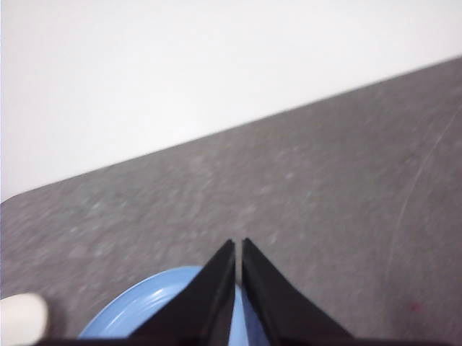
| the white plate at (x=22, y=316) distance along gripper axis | 23cm. |
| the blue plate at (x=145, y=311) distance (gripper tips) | 29cm. |
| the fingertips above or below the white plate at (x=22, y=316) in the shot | Above. |
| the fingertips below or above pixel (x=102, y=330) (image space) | Above. |
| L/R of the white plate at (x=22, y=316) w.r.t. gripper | Left. |
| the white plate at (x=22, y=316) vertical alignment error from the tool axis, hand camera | Down by 26cm. |
